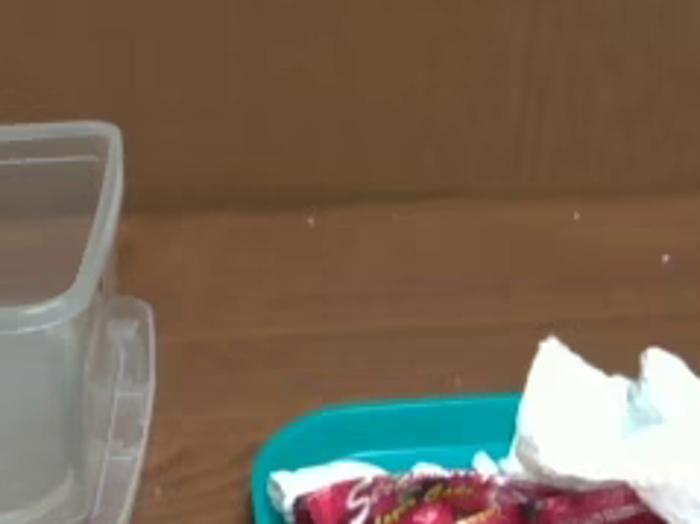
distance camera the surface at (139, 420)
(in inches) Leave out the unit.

15.7

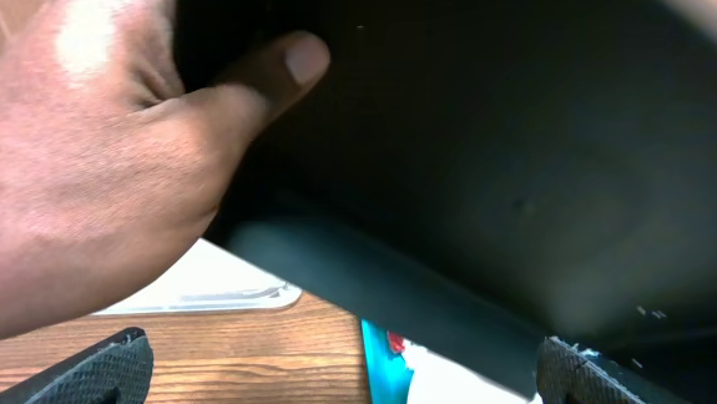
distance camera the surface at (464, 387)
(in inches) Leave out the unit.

10.1

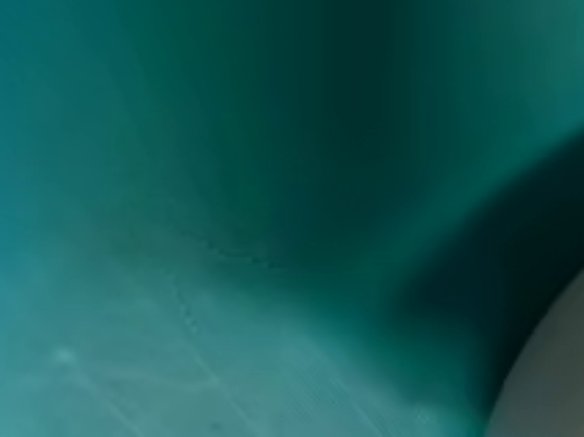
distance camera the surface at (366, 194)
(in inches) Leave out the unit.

4.1

